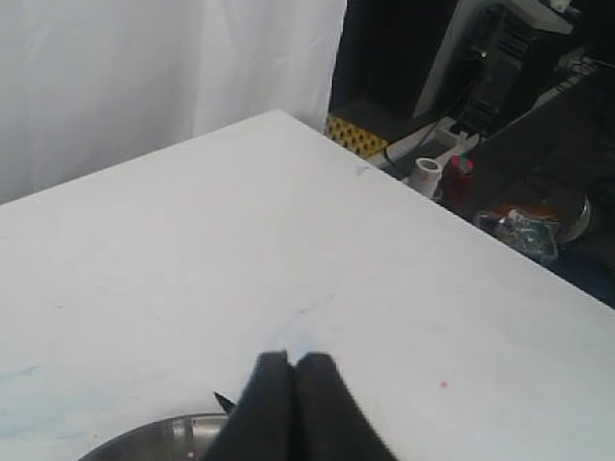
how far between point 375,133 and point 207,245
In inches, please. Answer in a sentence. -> Between point 375,133 and point 207,245, the distance is 72.4 in.
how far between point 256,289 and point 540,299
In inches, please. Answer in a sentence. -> Between point 256,289 and point 540,299, the distance is 11.5 in.
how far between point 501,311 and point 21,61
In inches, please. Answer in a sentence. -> Between point 501,311 and point 21,61, the distance is 19.9 in.
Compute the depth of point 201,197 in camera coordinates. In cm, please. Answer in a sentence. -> In camera coordinates, point 201,197 has a depth of 69.6 cm.
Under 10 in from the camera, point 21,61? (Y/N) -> N
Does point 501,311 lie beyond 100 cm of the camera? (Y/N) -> N
